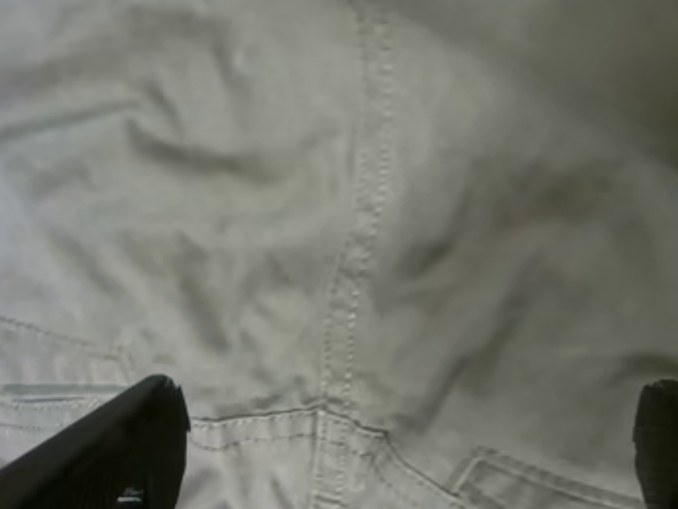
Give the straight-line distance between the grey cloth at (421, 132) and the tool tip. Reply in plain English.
The gap from the gripper tips to the grey cloth is around 8.4 centimeters.
